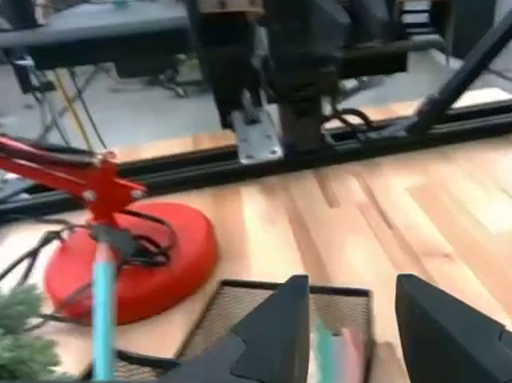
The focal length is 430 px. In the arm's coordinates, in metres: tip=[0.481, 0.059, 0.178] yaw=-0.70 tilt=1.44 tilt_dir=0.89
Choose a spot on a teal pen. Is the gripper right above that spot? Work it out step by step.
Teal pen: pixel (100, 300)
Where the gripper would land: below the picture
Offset right in the picture: about -0.106 m
Offset up in the picture: about 0.056 m
Picture right, in the arm's axes = (cos(yaw), sin(yaw)) = (cos(-0.70), sin(-0.70)) = (0.765, -0.644)
Picture up, in the arm's axes = (-sin(yaw), cos(yaw)) = (0.644, 0.765)
Move = offset right * picture right + offset up * picture up = -0.106 * (0.765, -0.644) + 0.056 * (0.644, 0.765) = (-0.045, 0.111) m
Target = tip + move = (0.481, 0.059) + (-0.045, 0.111) = (0.436, 0.170) m
Distance to move = sqrt((-0.045)^2 + 0.111^2) = 0.120 m
Lined up (within 0.02 m)? 0.120 >= 0.02, so no
